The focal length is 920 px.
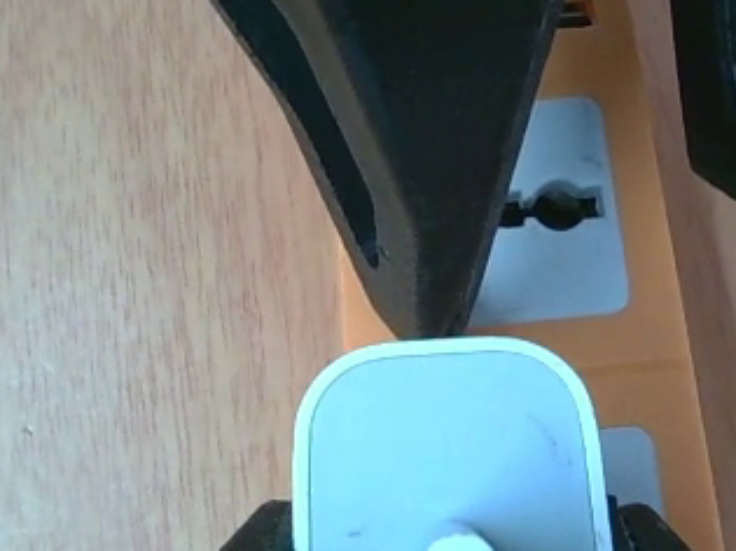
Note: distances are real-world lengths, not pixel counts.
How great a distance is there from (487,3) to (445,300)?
1.86 inches

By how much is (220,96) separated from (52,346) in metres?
0.054

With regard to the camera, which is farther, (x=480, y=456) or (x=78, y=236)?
(x=78, y=236)

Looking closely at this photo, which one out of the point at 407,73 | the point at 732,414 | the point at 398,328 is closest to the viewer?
the point at 407,73

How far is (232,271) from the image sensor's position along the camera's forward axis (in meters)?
0.165

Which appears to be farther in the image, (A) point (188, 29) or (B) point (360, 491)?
(A) point (188, 29)

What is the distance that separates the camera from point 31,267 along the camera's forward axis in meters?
0.168

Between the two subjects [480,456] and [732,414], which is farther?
[732,414]

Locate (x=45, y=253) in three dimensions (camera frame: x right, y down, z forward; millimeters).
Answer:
(-57, -4, 169)

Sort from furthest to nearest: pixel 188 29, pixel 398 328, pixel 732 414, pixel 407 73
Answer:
pixel 188 29 → pixel 732 414 → pixel 398 328 → pixel 407 73

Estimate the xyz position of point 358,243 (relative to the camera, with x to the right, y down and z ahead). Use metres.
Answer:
(-0.001, -0.004, 0.107)

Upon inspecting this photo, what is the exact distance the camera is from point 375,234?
10.6 centimetres

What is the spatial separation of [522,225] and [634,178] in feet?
0.059

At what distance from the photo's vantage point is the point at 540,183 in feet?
0.438

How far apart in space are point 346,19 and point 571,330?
77 millimetres

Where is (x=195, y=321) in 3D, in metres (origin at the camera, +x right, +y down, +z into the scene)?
(-0.030, 0.008, 0.163)

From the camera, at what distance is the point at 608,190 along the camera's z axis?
0.434 feet

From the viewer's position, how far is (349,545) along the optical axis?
0.080 meters

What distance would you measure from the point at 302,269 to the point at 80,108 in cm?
5.4

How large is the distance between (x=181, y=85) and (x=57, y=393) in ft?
0.198

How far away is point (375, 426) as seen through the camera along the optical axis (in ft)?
0.272

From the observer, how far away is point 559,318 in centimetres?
12.8

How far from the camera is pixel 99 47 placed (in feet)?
0.590
